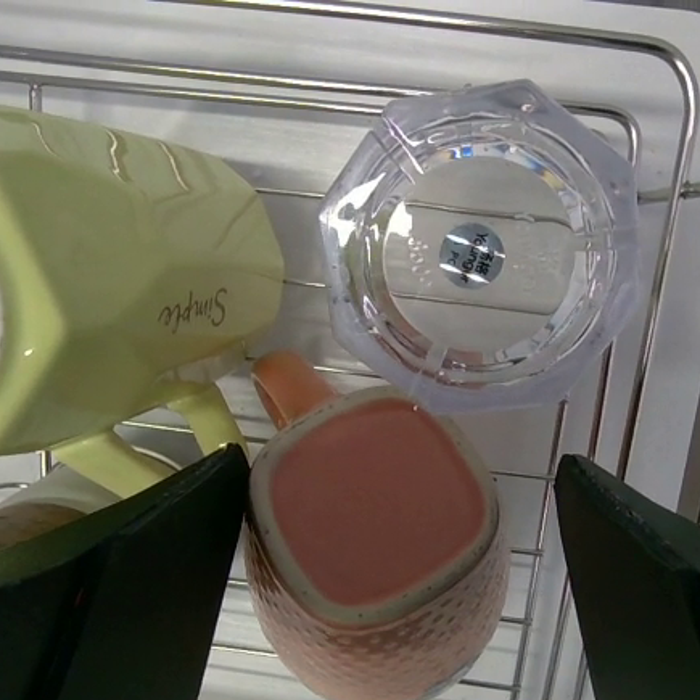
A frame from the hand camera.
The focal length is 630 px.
Suppose the picture is mirrored top-to-bottom. Is the upside-down salmon-pink mug at (372, 547) then to the right or left of the upside-down pale yellow mug at (73, 272)?
right

Would an arrow drawn from the gripper pointing toward the upside-down pale yellow mug at (73, 272) aim to the left or right?
left

